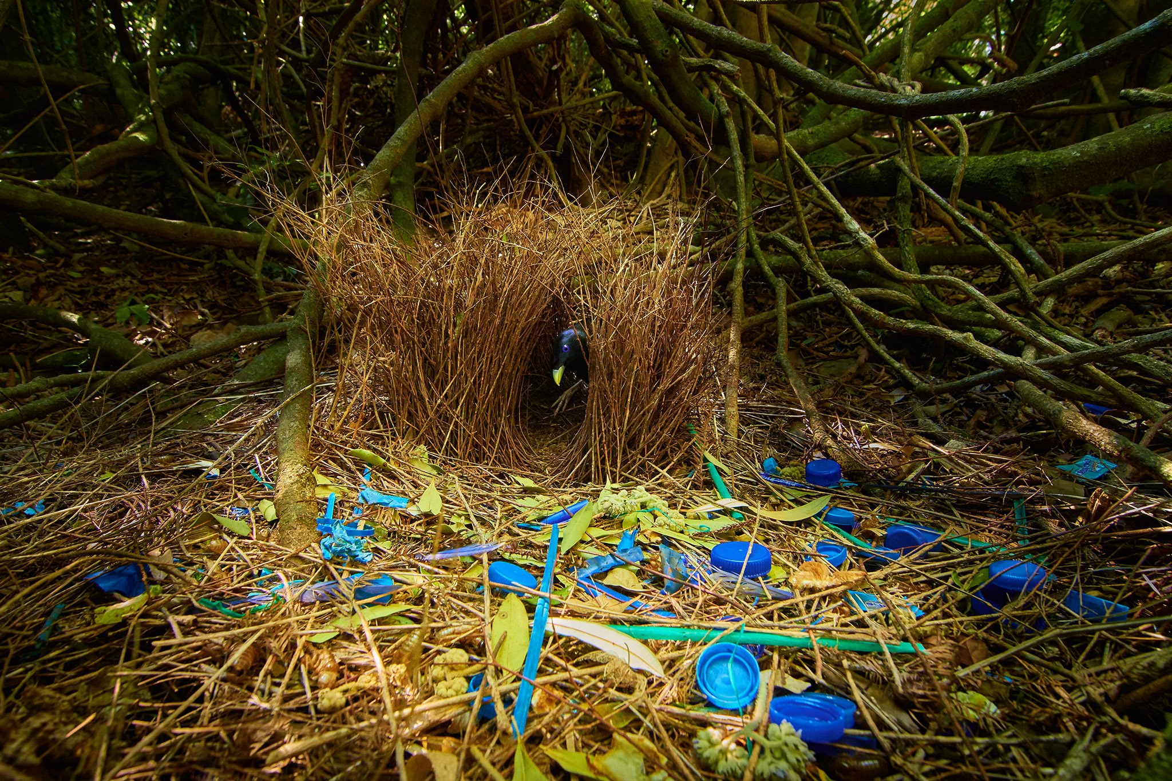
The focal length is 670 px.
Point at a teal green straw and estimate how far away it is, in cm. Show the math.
Location: (760, 638)
Edges: (609, 624), (921, 650)
Size in pixels = √((921 − 609)² + (650 − 624)²) = 313 px
Physical size ≈ 16.7 cm
Depth = focal length × physical size ÷ size in pixels = 670 × 16.7 ÷ 313 = 35.7 cm
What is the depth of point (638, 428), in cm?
52.5
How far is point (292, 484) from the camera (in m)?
0.449
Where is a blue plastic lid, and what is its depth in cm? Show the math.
Location: (809, 717)
Edges: (769, 702), (845, 729)
Size in pixels = √((845 − 769)² + (729 − 702)²) = 81 px
Physical size ≈ 3.8 cm
Depth = focal length × physical size ÷ size in pixels = 670 × 3.8 ÷ 81 = 31.4 cm
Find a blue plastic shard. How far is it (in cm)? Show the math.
Location: (459, 551)
Edges: (416, 558), (503, 543)
Size in pixels = √((503 − 416)² + (558 − 543)²) = 88 px
Physical size ≈ 5.3 cm
Depth = focal length × physical size ÷ size in pixels = 670 × 5.3 ÷ 88 = 40.4 cm
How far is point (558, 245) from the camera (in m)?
0.539
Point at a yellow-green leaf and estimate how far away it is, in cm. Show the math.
Location: (510, 634)
Edges: (510, 670), (511, 594)
Size in pixels = √((511 − 510)² + (670 − 594)²) = 76 px
Physical size ≈ 4.0 cm
Depth = focal length × physical size ÷ size in pixels = 670 × 4.0 ÷ 76 = 35.3 cm
